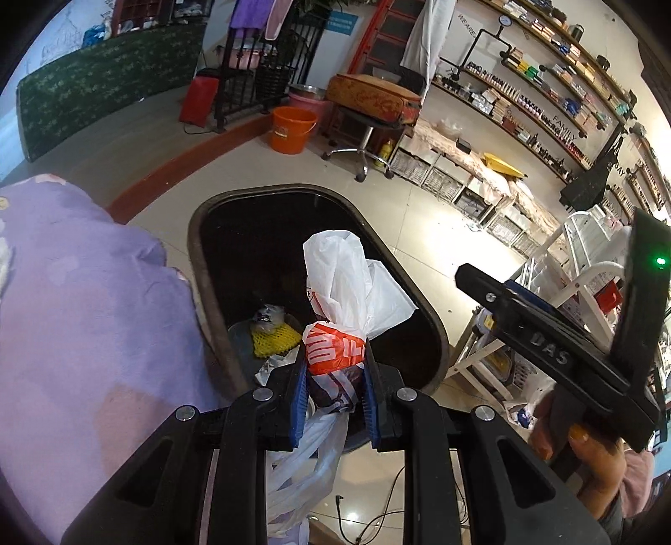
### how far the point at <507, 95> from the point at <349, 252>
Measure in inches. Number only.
78.2

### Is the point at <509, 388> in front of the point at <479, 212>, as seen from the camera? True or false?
True

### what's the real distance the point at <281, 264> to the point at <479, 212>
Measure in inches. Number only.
69.3

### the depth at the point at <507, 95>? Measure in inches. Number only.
44.0

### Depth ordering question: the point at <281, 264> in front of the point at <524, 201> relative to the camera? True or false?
True

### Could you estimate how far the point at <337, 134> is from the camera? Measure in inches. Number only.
67.9

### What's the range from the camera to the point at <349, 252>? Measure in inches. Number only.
5.2

